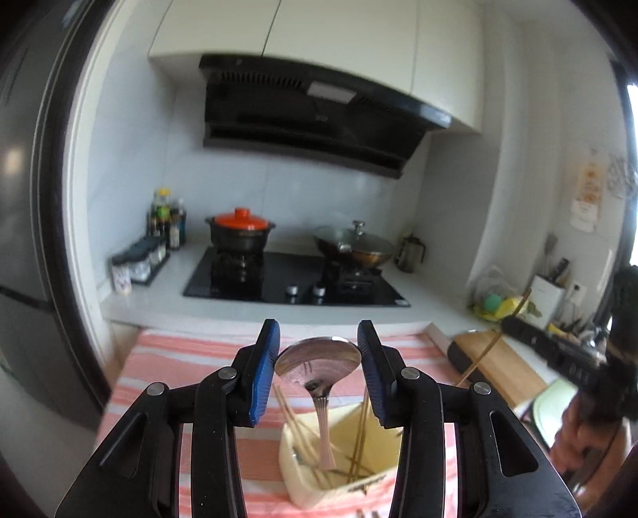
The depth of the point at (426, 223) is 112.2 centimeters.
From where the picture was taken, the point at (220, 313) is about 59.6 centimeters away.
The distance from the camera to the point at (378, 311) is 76.1 centimeters.
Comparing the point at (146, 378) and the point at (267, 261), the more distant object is the point at (267, 261).
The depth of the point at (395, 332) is 71.9 centimeters.
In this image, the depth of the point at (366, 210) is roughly 116.8 centimeters.
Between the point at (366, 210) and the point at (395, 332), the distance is 65.2 centimeters.
